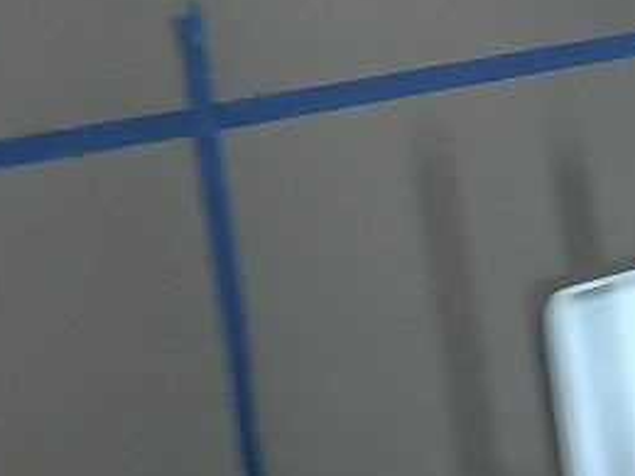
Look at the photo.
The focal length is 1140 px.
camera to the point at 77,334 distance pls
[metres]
about 0.390 m

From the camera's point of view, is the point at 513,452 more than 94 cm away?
nope

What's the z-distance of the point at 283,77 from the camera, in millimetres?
about 415 mm

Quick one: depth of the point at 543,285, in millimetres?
about 457 mm

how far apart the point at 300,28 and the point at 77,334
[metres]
about 0.136 m

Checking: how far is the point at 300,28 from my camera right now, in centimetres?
about 41.7 cm

